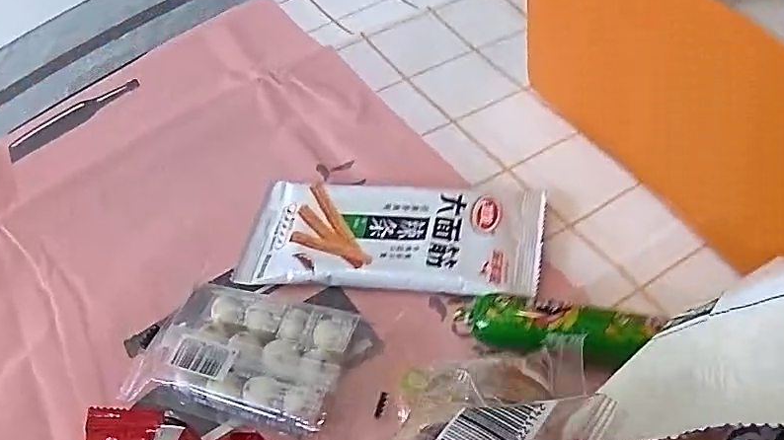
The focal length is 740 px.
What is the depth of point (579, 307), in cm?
28.5
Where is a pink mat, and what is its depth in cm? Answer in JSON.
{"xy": [162, 164], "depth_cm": 37.8}
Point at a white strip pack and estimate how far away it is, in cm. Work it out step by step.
Pixel: (394, 238)
Endpoints: (250, 232), (542, 243)
Apparent size = √((542 - 250)² + (243 - 232)²) = 292 px
Actual size ≈ 13.7 cm
Distance = focal length · actual size / apparent size = 740 · 13.7 / 292 = 34.7 cm
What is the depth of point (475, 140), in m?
0.378
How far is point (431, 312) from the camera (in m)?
0.312
